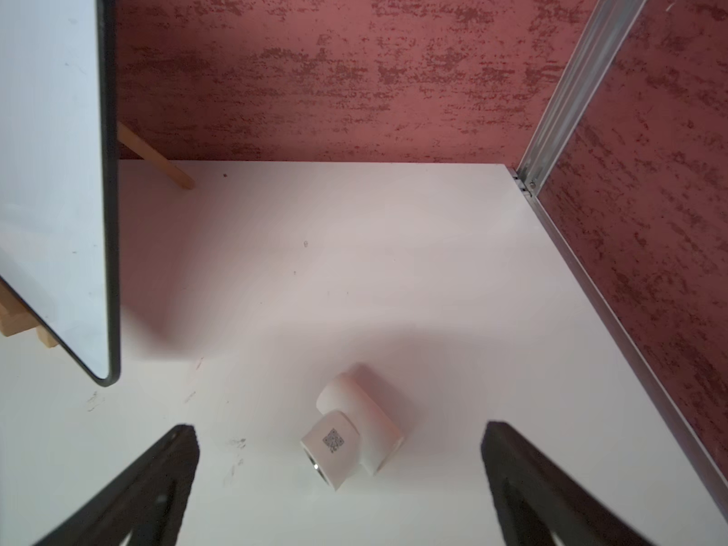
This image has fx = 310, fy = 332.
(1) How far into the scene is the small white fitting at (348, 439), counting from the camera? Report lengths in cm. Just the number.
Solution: 20.7
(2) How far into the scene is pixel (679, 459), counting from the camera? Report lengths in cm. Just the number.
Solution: 26.0
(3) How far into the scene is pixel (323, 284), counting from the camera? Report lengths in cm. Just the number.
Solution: 33.2
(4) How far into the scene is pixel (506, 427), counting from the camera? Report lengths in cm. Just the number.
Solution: 9.3
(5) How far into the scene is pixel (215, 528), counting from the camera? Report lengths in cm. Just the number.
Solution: 20.0
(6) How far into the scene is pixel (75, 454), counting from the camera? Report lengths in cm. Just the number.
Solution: 21.4
